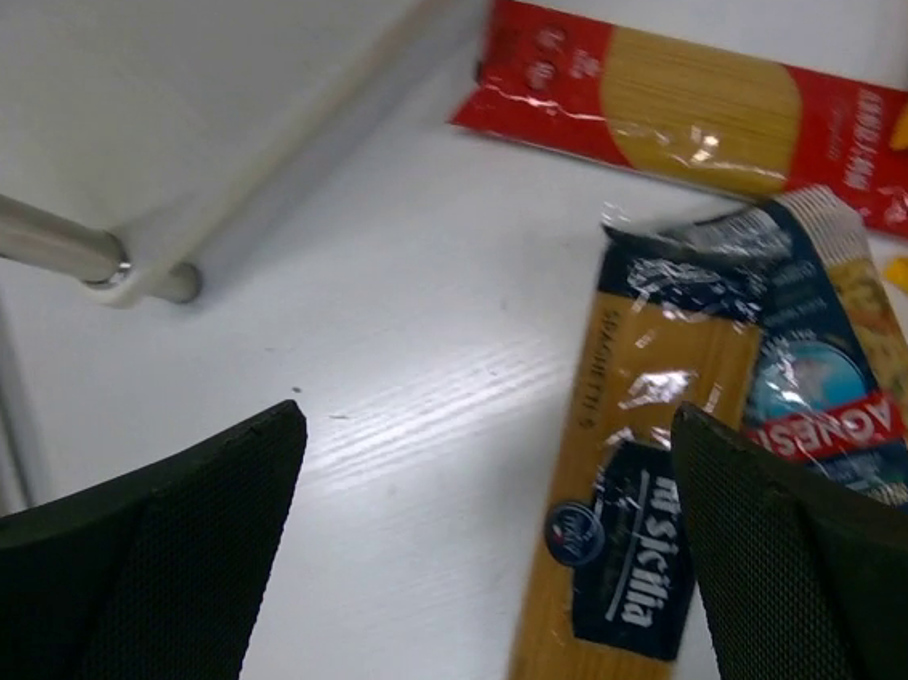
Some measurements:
**Suppose the shelf leg at (61, 247) gets nudged to the right in the picture; would it end up more centred?**
Yes

**Which side of the image, right or left, is nearer to the tan pack at (637, 480)?**
Right

**If the robot kept only the left half of the image, would the shelf leg at (61, 247) still be visible?**
Yes

**Suppose the picture is drawn on a screen starting at its top row. Which shows up first, the shelf leg at (61, 247) or the tan pack at (637, 480)?**
The shelf leg

